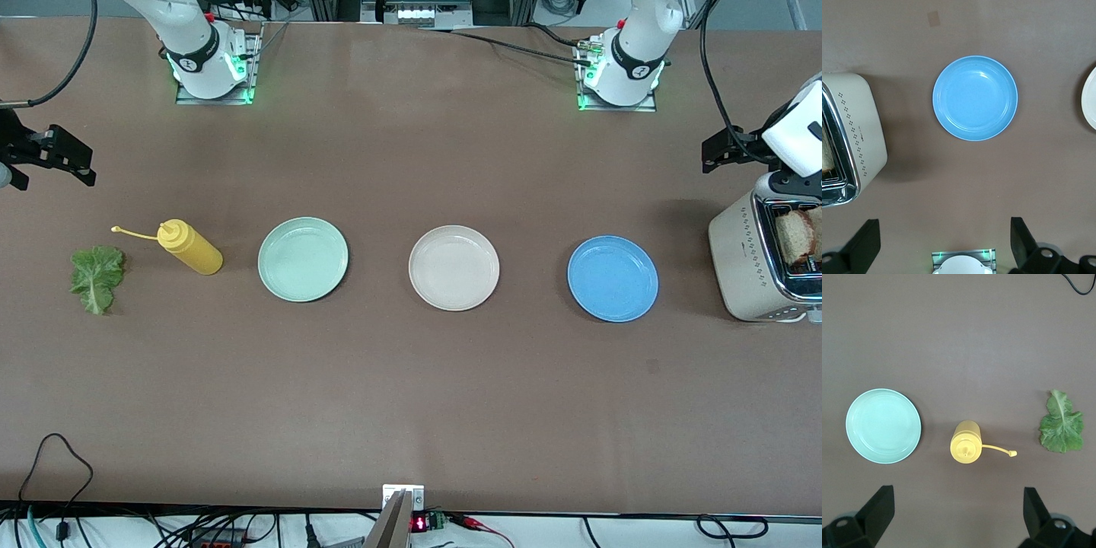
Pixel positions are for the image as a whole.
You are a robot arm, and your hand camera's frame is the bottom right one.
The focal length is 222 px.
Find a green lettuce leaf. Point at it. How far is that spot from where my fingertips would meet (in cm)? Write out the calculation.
Where the fingertips would meet: at (961, 492), depth ~ 16.4 cm
Green lettuce leaf: at (1061, 423), depth ~ 56.8 cm
Ahead = object depth - fingertip depth = 56.8 - 16.4 = 40.4 cm
Right of the fingertips ~ 23.2 cm
Down from the fingertips ~ -3.1 cm
Total distance = sqrt(ahead**2 + right**2 + down**2) = sqrt(40.4**2 + 23.2**2 + (-3.1)**2) = 46.7 cm
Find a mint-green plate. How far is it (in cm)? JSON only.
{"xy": [884, 425], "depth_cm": 59.1}
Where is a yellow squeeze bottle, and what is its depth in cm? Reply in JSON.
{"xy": [965, 442], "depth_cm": 42.4}
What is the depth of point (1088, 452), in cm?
59.3
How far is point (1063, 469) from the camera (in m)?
0.600
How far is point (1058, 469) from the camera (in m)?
0.600
